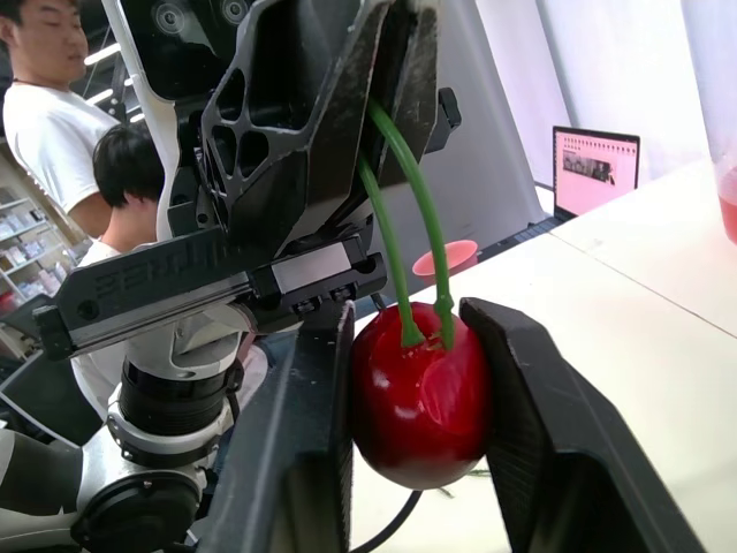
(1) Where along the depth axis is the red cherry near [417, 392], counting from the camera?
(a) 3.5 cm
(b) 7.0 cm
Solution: b
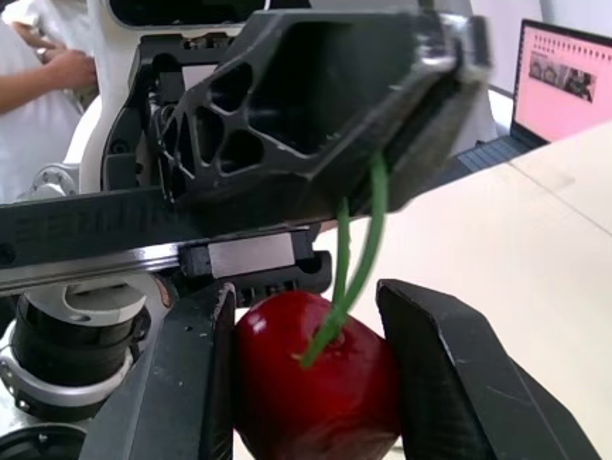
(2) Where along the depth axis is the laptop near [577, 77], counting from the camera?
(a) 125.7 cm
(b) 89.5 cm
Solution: b
